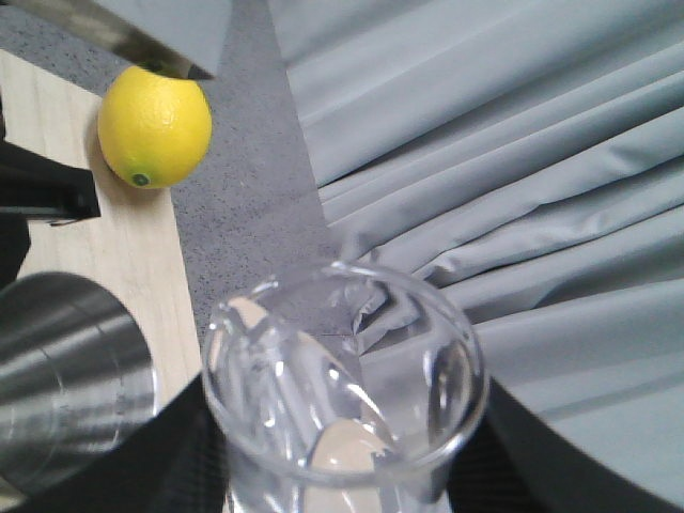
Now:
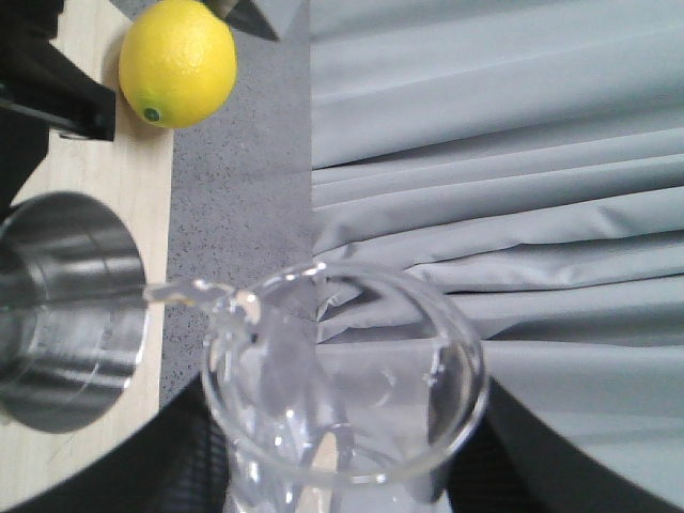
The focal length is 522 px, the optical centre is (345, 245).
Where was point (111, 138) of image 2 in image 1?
[98, 213]
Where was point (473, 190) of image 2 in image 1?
[479, 165]
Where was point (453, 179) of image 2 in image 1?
[456, 159]
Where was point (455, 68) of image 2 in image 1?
[430, 52]
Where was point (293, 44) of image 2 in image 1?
[268, 75]
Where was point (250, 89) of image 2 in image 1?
[237, 128]
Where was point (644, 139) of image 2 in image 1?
[637, 68]
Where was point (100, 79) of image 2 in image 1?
[85, 160]
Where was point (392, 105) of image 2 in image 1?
[378, 105]
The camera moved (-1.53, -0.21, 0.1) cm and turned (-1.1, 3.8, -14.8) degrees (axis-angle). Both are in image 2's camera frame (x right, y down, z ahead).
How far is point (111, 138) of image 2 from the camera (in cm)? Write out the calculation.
Same point in image 1: (98, 213)
Lens distortion: small
Without the rotation = (98, 213) rotated by (1.1, -3.8, 14.8) degrees = (72, 133)
Parallax in x = 72 - 111 = -39 px
Pixels from centre = 72 - 345 = -273 px
Depth = (focal length × move right - pixels from centre × move ahead) / parallax = (522 × (-1.53) - (-273) × 0.1) / (-39) = (-798.66 - (-27.3)) / (-39) = -771.36 / (-39) = 19.8 cm
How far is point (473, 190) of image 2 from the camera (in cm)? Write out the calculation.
Same point in image 1: (479, 165)
Lens distortion: small
Without the rotation = (479, 165) rotated by (1.1, -3.8, 14.8) degrees = (460, 188)
Parallax in x = 460 - 473 = -13 px
Pixels from centre = 460 - 345 = 115 px
Depth = (focal length × move right - pixels from centre × move ahead) / parallax = (522 × (-1.53) - 115 × 0.1) / (-13) = (-798.66 - 11.5) / (-13) = -810.16 / (-13) = 62.3 cm
